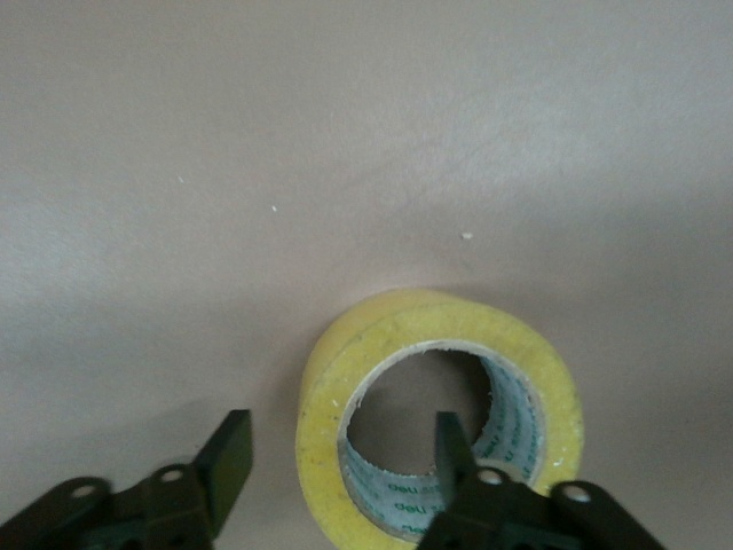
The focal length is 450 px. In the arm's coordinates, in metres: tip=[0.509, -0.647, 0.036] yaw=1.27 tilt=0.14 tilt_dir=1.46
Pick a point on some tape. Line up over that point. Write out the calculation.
Tape: at (368, 507)
Spot straight below the gripper: (342, 447)
Gap right in the picture ≈ 0.009 m
Gap up in the picture ≈ -0.025 m
Picture right, in the arm's axes = (cos(yaw), sin(yaw)) = (cos(1.27), sin(1.27)) = (0.296, 0.955)
Picture up, in the arm's axes = (-sin(yaw), cos(yaw)) = (-0.955, 0.296)
Move = gap right × picture right + gap up × picture up = 0.009 × (0.296, 0.955) + (-0.025) × (-0.955, 0.296) = (0.027, 0.001) m
Target = tip + move = (0.509, -0.647) + (0.027, 0.001) = (0.536, -0.646) m
Distance to move = √(0.027² + 0.001²) = 0.027 m
Lined up before the move (within 0.02 m)? 0.027 ≥ 0.02, so no
